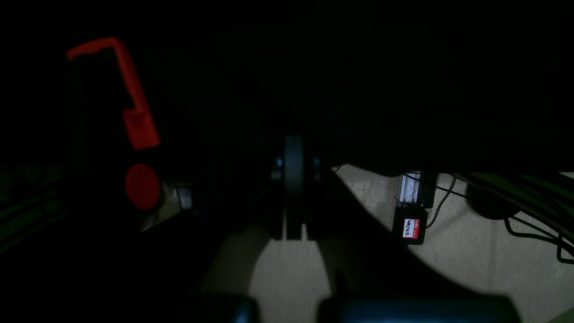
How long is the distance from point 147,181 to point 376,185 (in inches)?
36.72

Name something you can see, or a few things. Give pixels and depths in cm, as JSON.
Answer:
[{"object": "orange clamp", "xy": [144, 127], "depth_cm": 12.8}]

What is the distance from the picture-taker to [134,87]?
0.122 metres

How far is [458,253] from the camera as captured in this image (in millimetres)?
1010

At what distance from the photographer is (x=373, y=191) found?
0.961 metres

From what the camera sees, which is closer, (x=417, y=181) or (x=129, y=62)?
(x=129, y=62)

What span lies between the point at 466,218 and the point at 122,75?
1189 mm

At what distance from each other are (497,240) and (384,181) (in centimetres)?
54.3

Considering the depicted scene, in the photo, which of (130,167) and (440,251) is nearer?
(130,167)

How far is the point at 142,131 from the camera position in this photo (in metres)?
0.128

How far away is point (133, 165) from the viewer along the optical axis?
4.36 inches

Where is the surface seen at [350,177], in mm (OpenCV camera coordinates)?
(236, 51, 953)

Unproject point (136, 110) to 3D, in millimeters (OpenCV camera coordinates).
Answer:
(-79, -28, 124)

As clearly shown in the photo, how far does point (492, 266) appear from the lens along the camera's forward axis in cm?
101.6

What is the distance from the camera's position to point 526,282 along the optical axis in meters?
1.015

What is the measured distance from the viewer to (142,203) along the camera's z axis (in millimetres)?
110

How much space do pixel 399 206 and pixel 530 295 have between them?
2.400ft
